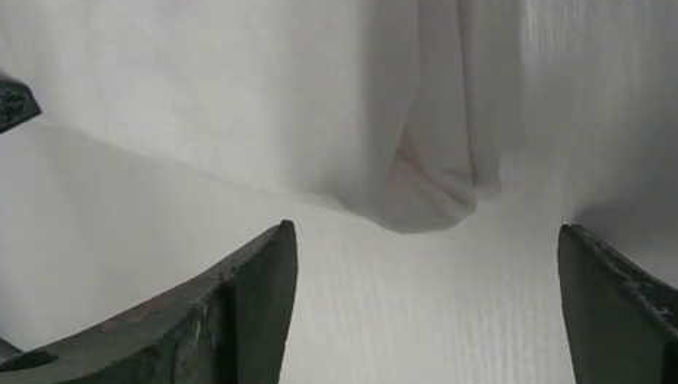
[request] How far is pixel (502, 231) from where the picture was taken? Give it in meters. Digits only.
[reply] 0.155
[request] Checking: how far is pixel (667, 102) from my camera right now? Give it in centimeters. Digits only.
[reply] 11.3
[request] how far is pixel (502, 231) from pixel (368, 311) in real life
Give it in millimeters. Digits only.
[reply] 66
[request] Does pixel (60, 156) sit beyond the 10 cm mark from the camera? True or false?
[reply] True.
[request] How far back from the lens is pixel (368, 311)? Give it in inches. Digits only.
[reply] 8.1
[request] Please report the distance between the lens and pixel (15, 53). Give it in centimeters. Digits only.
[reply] 26.4
